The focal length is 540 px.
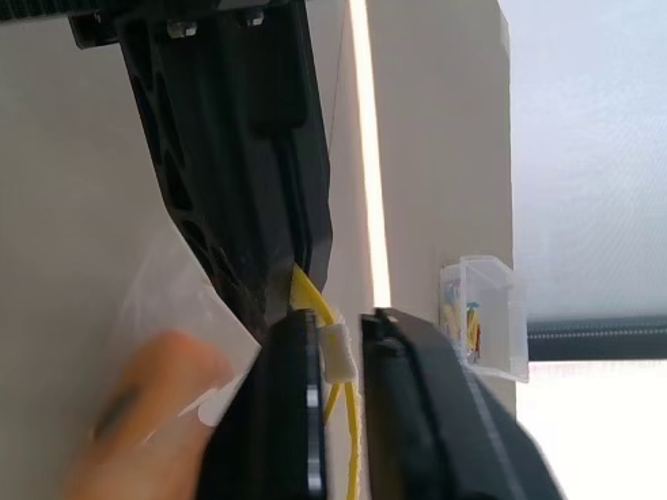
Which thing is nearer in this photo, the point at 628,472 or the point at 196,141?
the point at 196,141

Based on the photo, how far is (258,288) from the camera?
11.5 cm

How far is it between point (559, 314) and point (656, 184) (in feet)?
0.835

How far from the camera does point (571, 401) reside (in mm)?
867

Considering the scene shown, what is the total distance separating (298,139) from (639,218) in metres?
0.927

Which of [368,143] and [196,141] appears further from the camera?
[368,143]

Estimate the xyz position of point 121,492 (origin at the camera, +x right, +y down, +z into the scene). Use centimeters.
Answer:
(-8.0, 9.2, 19.3)

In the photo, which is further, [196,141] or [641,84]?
[641,84]

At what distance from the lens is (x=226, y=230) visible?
0.108 metres

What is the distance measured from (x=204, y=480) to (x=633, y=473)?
2.949 feet

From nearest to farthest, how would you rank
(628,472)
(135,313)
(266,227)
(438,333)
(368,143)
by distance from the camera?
(438,333), (266,227), (135,313), (368,143), (628,472)

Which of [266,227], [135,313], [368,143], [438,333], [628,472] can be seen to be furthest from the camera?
[628,472]

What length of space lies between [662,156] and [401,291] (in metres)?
0.681

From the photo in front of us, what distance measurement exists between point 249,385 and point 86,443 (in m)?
0.157

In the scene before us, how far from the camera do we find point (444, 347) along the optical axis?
0.078m

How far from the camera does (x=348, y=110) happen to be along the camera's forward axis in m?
0.409

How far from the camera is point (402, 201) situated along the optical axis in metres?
0.460

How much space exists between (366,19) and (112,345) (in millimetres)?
357

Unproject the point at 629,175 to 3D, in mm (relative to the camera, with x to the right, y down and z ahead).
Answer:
(480, -120, 911)

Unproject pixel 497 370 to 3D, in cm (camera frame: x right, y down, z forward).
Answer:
(15.6, 11.5, 51.9)

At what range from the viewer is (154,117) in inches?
4.04

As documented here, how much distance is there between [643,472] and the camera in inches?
30.79

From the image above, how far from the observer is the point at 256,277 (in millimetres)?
114
